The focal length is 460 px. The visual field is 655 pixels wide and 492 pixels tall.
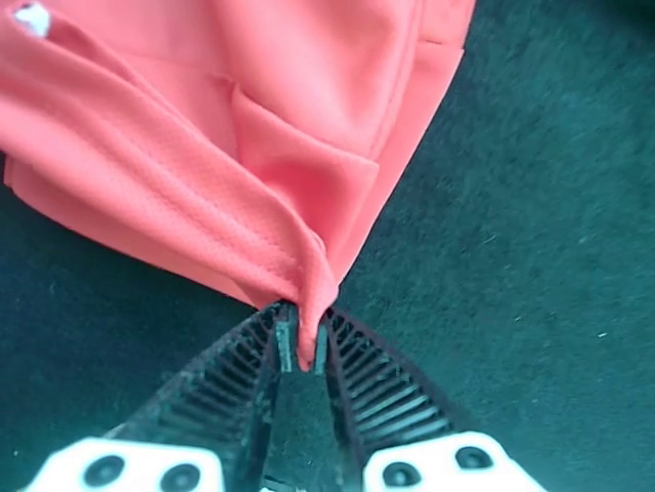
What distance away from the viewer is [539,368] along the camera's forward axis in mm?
185

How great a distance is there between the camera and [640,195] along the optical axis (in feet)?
0.56

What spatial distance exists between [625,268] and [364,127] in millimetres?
118

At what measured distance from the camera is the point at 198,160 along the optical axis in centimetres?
13.1

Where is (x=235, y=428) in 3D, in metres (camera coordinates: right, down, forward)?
(-0.016, 0.035, 0.085)

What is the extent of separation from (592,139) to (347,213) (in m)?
0.10

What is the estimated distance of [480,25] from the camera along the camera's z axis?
6.05 inches

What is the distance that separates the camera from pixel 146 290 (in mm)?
164

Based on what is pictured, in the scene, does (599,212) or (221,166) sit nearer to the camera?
(221,166)

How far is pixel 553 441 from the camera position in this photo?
19.3 cm

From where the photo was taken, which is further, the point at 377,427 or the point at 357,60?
the point at 357,60

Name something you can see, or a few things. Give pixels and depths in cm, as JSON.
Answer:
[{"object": "red shirt", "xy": [257, 134], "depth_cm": 14.0}]

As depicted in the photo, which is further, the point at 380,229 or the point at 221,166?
the point at 380,229

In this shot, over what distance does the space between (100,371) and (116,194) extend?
76mm

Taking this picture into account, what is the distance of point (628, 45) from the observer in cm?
15.9

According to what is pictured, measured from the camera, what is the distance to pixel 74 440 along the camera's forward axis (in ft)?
0.57

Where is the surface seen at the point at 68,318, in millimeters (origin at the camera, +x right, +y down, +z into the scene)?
(-89, 28, 164)

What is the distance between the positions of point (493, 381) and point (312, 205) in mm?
106
